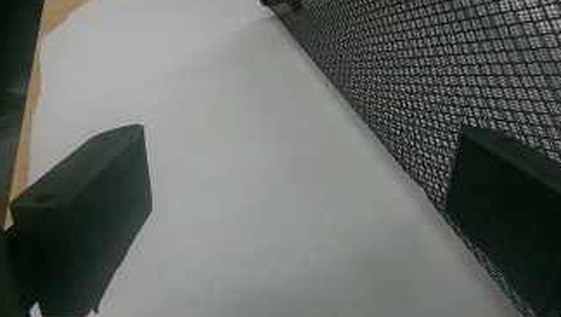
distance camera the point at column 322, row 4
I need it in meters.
0.321 meters.
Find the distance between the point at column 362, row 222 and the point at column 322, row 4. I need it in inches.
8.5 inches.
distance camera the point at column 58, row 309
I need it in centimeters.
7.4 centimeters.
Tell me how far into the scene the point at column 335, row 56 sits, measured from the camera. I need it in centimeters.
26.9 centimeters.
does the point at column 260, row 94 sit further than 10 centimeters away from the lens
Yes.
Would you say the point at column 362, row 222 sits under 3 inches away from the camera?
No.
